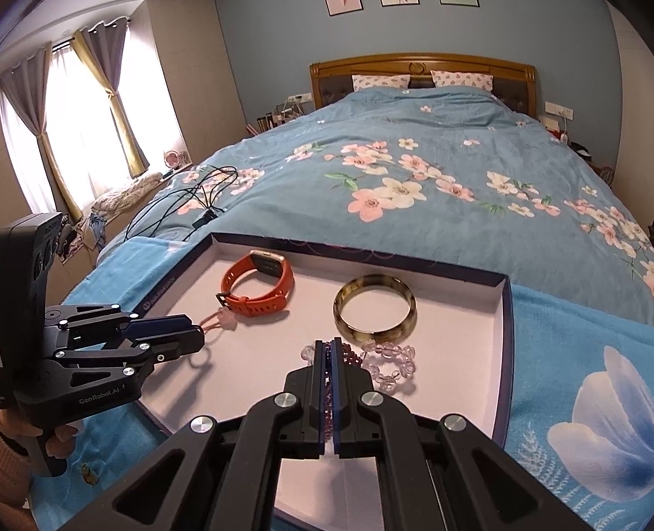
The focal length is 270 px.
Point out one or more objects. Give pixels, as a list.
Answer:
- clear crystal bead bracelet [389, 365]

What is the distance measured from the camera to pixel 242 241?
27.2 centimetres

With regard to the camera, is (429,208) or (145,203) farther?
(145,203)

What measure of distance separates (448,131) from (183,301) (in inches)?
43.32

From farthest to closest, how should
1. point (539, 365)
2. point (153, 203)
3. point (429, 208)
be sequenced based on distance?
point (153, 203) → point (429, 208) → point (539, 365)

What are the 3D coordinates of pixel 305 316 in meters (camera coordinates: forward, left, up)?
(0.207, 0.017, -0.040)

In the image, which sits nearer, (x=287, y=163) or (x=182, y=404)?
(x=182, y=404)

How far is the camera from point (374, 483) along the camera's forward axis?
10.6cm

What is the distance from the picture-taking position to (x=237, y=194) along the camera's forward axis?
0.746m

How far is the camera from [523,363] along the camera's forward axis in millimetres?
136

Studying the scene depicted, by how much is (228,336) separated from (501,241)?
0.382m

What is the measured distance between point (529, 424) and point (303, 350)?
163mm

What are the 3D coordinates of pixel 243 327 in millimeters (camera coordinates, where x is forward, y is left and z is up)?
(209, 69, -51)

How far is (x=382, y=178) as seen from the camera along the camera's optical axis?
49.2 cm

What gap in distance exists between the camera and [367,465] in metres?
0.115

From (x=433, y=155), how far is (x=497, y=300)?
625 millimetres

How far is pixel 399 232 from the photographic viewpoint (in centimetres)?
38.7

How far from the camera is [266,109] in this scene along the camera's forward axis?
7.795 feet
